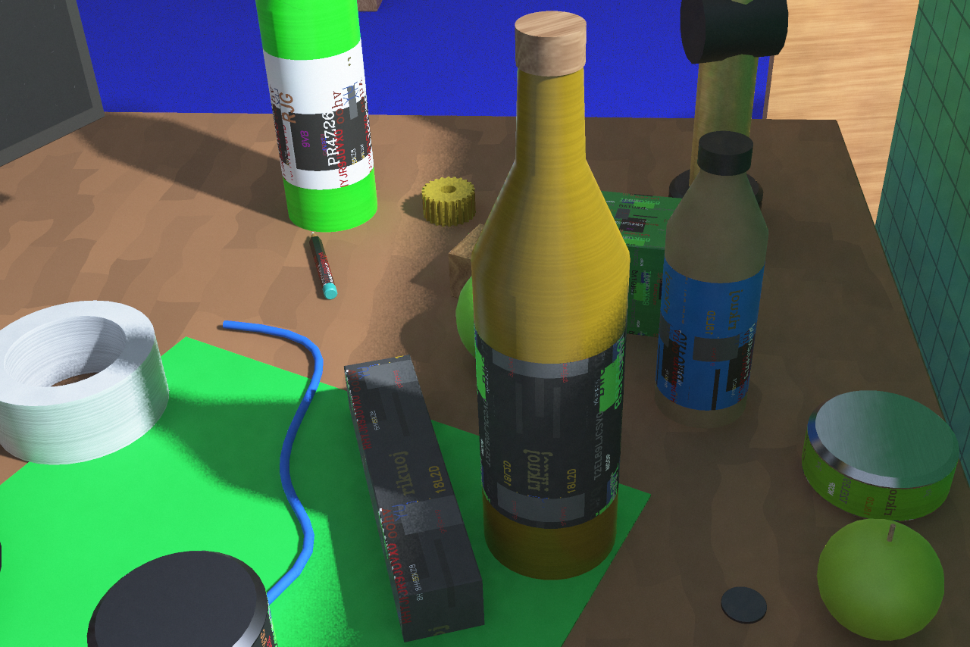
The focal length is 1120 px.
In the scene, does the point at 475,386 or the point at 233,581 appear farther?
the point at 475,386

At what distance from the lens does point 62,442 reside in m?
0.696

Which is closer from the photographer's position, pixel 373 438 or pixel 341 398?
pixel 373 438

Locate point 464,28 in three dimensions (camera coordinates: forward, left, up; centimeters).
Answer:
(310.9, 5.6, 81.7)

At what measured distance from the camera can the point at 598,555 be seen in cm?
61.9

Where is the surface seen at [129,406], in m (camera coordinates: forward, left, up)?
(0.708, 0.224, -0.052)

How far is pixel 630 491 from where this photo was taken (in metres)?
0.670

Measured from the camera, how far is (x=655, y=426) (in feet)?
2.358

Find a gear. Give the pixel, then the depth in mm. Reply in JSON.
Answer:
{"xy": [449, 201], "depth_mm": 917}

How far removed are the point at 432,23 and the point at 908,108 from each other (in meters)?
2.280

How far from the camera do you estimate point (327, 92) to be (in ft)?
2.819

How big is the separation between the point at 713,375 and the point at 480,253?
0.227 metres

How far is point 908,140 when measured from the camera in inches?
40.53

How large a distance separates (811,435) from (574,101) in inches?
11.23

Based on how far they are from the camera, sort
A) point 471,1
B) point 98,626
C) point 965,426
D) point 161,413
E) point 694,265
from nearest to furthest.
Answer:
point 98,626 → point 694,265 → point 161,413 → point 965,426 → point 471,1

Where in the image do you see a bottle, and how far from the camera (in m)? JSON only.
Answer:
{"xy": [711, 289], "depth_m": 0.654}

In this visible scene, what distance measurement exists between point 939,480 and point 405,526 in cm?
29.8

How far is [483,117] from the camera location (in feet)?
3.602

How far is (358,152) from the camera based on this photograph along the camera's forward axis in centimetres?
90.3
